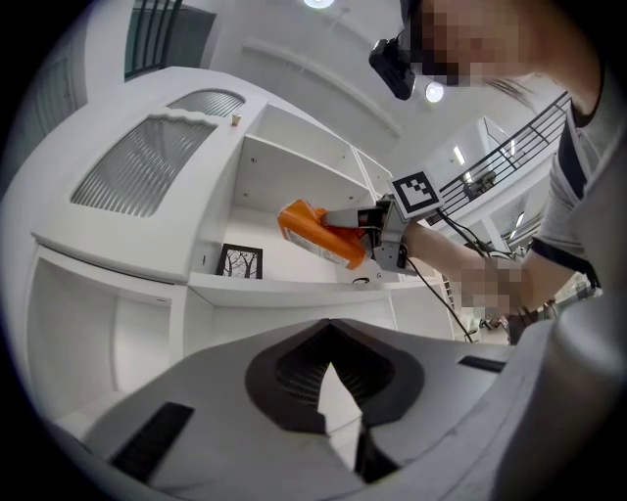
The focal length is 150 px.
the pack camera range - 0.234 m
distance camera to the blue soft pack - Not in this picture
